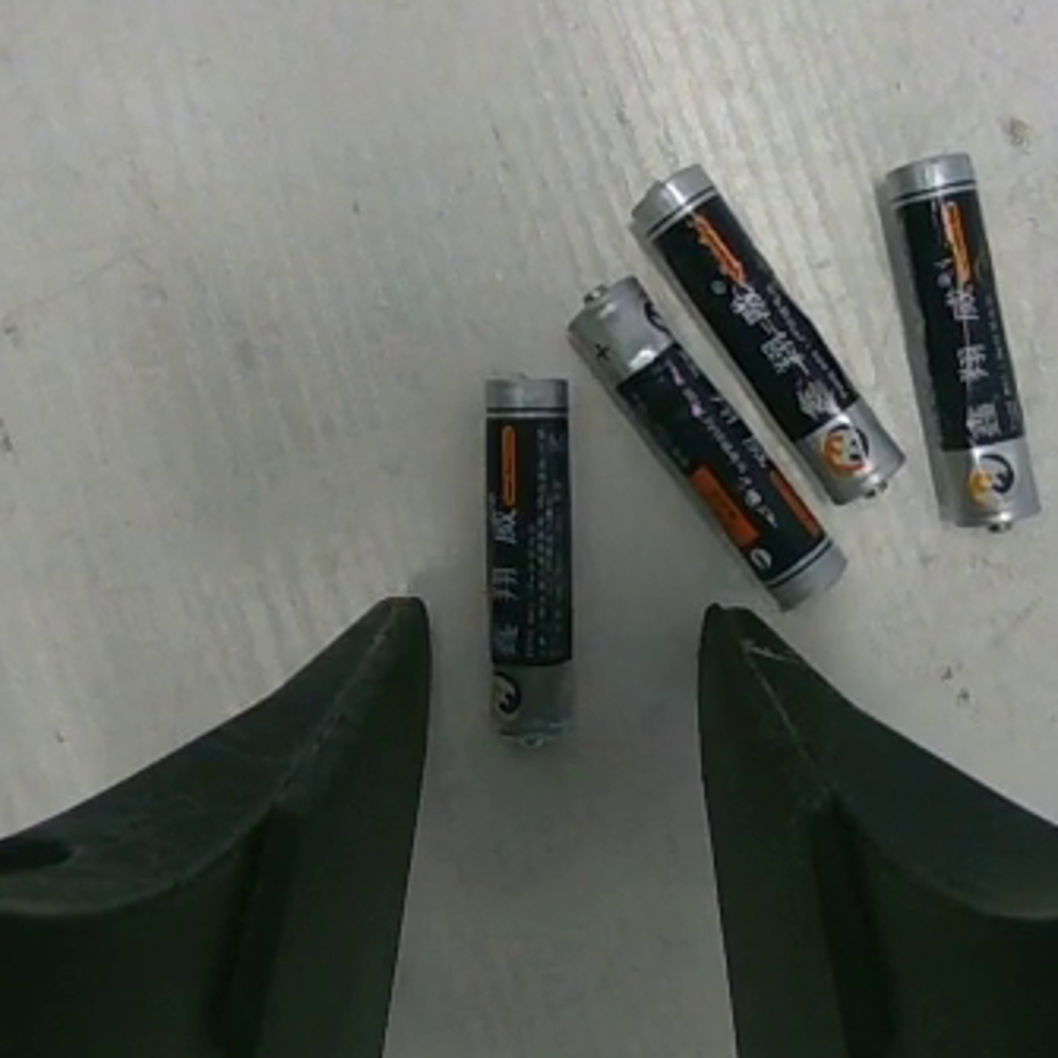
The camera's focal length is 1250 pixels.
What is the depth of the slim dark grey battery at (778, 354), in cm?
14.3
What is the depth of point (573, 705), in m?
0.15
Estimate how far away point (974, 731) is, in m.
0.15
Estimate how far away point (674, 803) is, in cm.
15.4
